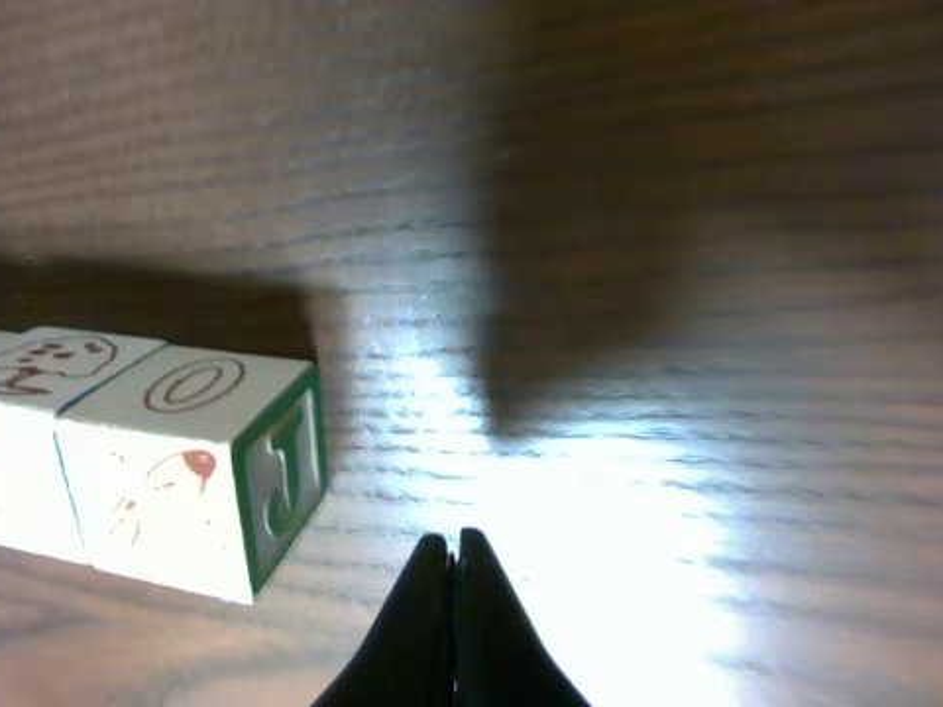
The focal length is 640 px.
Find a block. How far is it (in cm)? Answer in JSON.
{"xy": [191, 442], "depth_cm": 9.1}
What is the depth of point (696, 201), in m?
0.088
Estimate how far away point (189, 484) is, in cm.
9.3
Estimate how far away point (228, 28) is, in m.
0.095
